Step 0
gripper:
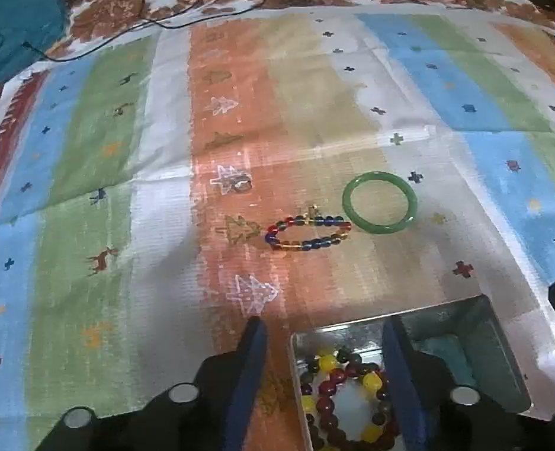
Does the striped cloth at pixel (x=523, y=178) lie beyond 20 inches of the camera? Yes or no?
No.
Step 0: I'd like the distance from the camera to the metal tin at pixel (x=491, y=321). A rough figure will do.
8 inches.
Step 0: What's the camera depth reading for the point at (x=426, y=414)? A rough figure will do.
3 inches.
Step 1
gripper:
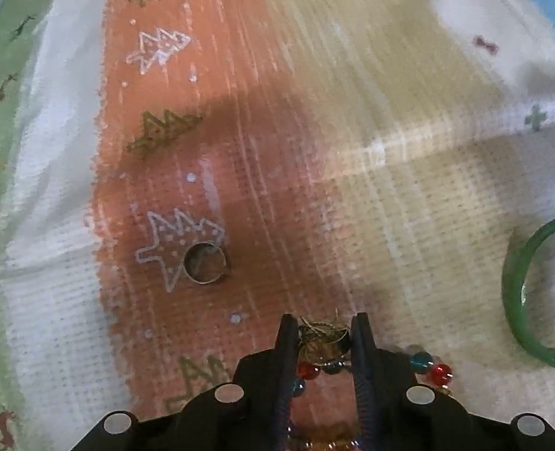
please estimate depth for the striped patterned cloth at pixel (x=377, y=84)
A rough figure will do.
7 inches.
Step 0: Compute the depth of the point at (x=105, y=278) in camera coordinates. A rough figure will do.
12 inches.
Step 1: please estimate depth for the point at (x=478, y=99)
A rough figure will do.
6 inches.
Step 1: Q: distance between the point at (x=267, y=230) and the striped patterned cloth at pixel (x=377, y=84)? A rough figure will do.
4 inches.
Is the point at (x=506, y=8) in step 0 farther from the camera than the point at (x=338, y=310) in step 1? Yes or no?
Yes.
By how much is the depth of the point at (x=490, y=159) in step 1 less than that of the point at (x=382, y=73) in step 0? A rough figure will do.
13 inches.
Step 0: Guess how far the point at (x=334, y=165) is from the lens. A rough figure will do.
15 inches.
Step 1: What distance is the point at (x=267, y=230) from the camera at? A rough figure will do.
6 inches.
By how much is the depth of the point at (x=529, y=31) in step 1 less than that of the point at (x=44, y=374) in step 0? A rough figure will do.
3 inches.
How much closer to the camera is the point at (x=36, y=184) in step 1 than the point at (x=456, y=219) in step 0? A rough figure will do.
6 inches.
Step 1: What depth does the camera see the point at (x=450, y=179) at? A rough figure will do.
6 inches.
